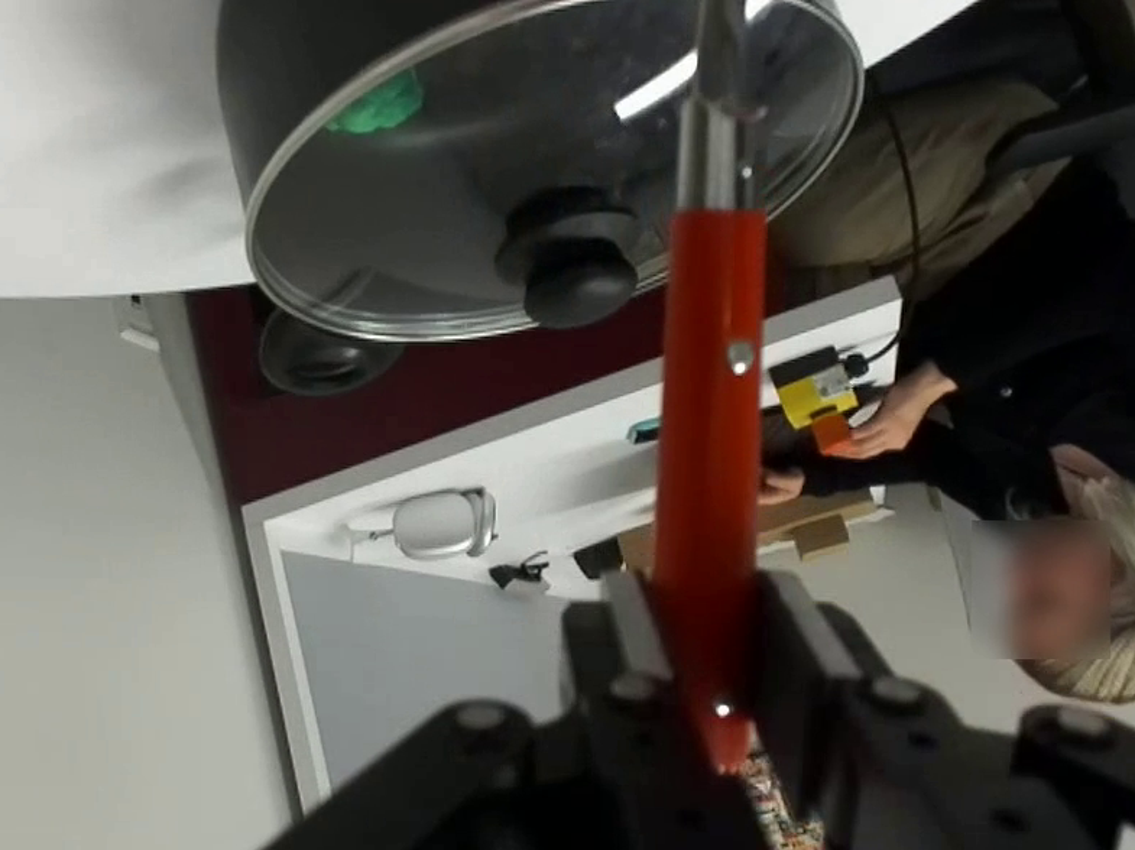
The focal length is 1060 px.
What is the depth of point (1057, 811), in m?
0.10
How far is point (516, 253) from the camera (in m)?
0.40
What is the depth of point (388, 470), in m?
1.15
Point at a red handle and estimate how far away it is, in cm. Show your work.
Location: (704, 587)
Endpoints: (658, 488), (756, 491)
Size in pixels = sqrt((756 - 658)**2 + (491 - 488)**2) = 98 px
True size ~ 1.5 cm
Distance = focal length * true size / size in pixels = 1060 * 1.5 / 98 = 16.2 cm
